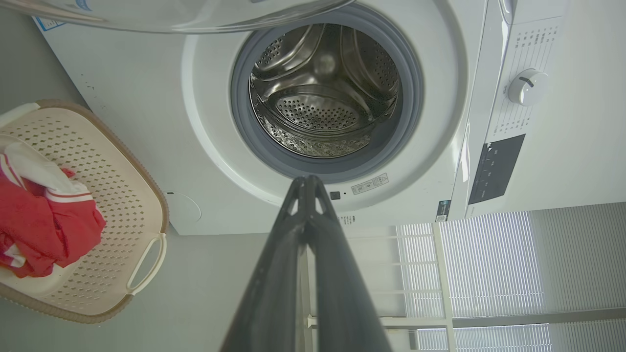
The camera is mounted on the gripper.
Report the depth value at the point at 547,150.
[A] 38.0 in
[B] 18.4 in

B

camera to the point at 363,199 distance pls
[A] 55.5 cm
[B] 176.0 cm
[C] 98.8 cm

A

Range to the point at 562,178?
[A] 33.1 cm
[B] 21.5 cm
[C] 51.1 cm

C

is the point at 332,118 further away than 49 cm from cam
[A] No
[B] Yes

B

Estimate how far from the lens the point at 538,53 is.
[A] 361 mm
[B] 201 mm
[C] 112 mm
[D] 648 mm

A

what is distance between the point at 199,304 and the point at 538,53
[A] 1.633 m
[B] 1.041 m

B

